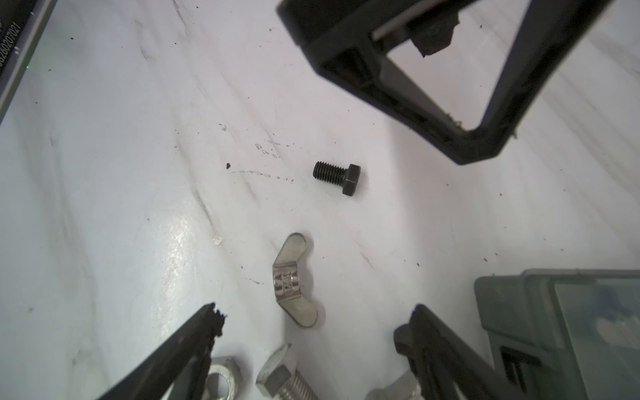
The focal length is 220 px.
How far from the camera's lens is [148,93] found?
0.636ft

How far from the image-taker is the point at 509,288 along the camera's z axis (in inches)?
5.06

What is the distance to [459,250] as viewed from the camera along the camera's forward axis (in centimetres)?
17.1

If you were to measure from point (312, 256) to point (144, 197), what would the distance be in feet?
0.426

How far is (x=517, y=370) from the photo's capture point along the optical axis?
0.124 meters

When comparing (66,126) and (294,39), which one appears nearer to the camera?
(294,39)

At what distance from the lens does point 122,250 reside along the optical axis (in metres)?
0.153

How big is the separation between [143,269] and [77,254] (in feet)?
0.148

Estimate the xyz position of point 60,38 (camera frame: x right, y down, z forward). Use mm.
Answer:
(-232, -129, 205)

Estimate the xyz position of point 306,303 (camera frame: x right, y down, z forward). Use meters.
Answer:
(-0.004, 0.069, 0.144)

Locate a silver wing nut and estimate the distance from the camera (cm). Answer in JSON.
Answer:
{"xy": [294, 280], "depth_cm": 14.4}

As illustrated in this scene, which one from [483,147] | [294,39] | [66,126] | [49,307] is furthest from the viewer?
[66,126]

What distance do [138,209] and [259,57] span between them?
0.529 feet

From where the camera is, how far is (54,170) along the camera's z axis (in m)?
0.167

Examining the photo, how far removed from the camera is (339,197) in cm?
17.7

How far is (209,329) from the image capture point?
91 millimetres

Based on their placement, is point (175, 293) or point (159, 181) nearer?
point (175, 293)

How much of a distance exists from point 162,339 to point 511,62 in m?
0.206
